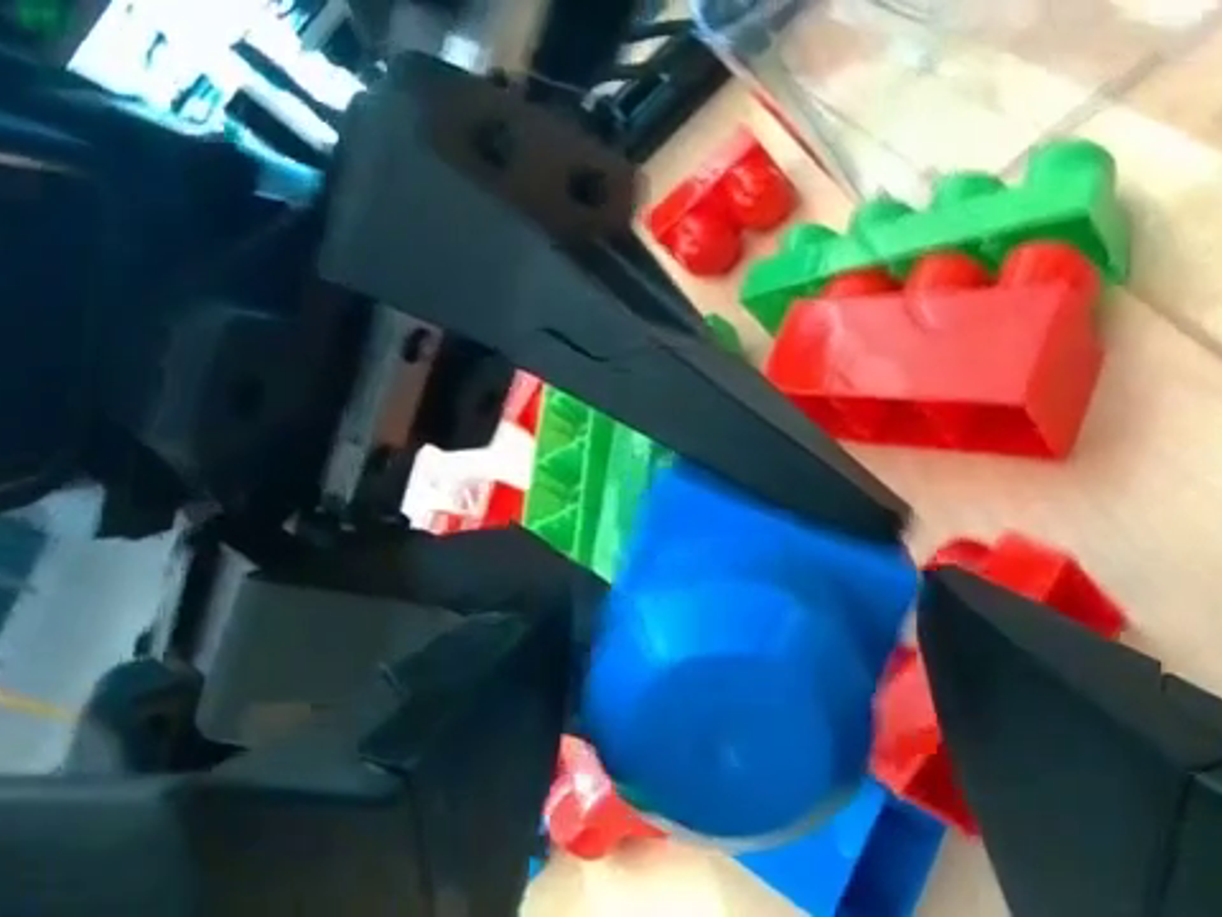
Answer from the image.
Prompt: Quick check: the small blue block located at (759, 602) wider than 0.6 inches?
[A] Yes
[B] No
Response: A

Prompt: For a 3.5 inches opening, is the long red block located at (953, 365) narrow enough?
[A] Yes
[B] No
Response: A

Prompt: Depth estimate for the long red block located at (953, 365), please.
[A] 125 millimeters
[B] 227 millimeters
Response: B

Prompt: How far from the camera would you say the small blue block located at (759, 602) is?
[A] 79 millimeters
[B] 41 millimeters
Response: A

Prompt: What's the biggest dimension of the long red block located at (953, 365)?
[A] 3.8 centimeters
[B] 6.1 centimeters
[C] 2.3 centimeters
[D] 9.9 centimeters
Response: D

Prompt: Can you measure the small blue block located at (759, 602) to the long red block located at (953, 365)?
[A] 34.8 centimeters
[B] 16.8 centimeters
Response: B

